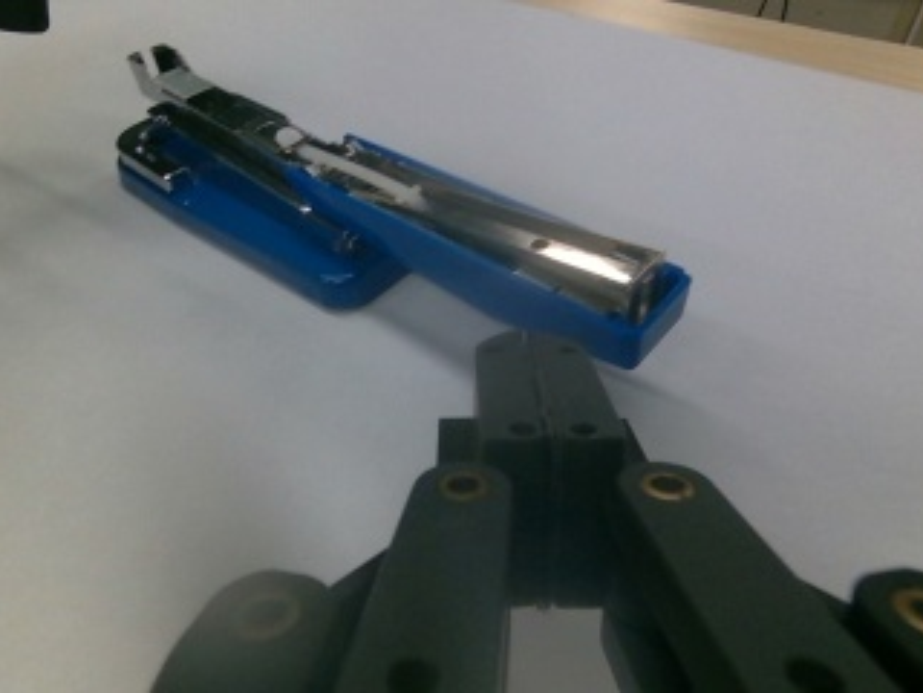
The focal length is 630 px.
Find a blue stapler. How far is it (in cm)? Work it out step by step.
Pixel: (336, 212)
Edge pixels: (354, 308), (415, 162)
Apparent size = √((415 - 354)² + (308 - 162)²) = 158 px
Physical size ≈ 4.5 cm
Distance = focal length · physical size / apparent size = 630 · 4.5 / 158 = 17.9 cm
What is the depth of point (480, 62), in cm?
29.2
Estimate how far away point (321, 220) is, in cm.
18.2
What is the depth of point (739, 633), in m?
0.047
